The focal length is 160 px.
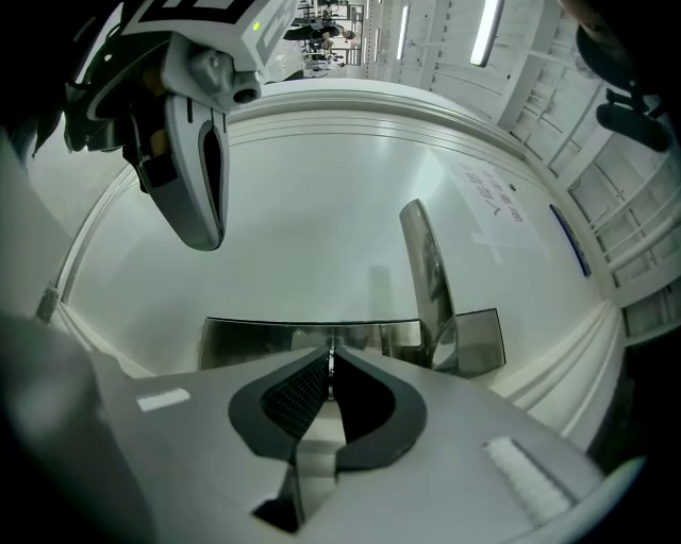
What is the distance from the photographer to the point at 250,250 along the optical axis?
17.3cm

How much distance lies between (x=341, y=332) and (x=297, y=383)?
0.069 meters

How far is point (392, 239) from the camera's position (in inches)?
7.32

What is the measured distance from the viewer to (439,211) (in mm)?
214

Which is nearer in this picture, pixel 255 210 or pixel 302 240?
pixel 302 240

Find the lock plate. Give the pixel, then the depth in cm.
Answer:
[266,335], 12.5 cm

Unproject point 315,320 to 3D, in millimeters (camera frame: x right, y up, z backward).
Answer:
(-21, -47, -140)

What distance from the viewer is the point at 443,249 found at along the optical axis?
0.600 feet

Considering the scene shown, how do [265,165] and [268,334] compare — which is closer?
[268,334]

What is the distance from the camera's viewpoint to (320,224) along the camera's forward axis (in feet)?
0.633

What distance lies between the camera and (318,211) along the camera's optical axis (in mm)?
203

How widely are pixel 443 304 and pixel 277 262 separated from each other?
0.155 metres

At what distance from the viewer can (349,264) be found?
0.169 m

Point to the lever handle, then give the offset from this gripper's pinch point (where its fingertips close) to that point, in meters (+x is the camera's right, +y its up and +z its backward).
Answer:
(426, 266), offset (0.064, 0.054, 0.009)

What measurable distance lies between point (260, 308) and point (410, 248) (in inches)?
5.64

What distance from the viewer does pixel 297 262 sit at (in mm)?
168

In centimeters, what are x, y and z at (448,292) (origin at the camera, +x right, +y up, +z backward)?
(6.6, -1.5, -8.5)

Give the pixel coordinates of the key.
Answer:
(332, 368)

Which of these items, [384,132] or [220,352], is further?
[384,132]

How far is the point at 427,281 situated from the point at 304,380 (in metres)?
0.093
